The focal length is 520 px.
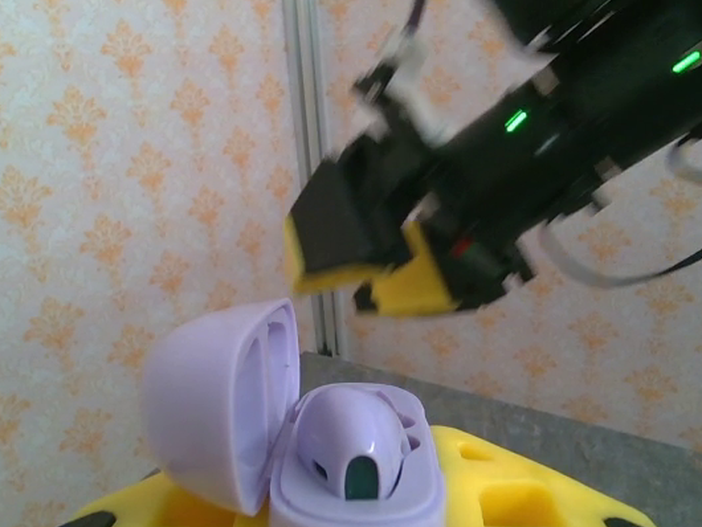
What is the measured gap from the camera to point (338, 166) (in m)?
0.236

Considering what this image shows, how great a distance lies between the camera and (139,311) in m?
0.581

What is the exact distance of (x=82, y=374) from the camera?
0.529m

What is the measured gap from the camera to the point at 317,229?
0.765 feet

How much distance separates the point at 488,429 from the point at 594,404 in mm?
166

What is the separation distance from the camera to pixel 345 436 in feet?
0.193

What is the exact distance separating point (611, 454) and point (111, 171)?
2.063 feet

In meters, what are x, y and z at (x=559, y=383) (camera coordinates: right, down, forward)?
(0.288, 0.165, 0.715)

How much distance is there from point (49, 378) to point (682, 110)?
0.543 metres

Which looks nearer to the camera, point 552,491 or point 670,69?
point 552,491

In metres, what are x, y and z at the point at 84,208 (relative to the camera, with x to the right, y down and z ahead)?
(-0.263, -0.054, 0.510)

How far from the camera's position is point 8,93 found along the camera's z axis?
1.439ft

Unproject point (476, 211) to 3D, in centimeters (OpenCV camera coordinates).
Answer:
(5.3, -2.2, 22.1)

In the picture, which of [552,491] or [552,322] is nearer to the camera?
[552,491]

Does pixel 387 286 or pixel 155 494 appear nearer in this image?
pixel 155 494

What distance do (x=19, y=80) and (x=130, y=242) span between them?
0.604 ft

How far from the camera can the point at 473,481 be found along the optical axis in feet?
0.230

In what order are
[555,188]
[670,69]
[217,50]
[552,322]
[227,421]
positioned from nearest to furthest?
[227,421]
[670,69]
[555,188]
[217,50]
[552,322]

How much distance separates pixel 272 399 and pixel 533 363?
713 mm

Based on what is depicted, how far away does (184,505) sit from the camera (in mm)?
70

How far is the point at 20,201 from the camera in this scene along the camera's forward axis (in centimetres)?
45.8

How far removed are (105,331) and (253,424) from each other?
0.542 meters

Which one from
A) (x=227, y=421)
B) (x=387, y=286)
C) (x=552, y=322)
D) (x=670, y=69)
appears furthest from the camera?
(x=552, y=322)
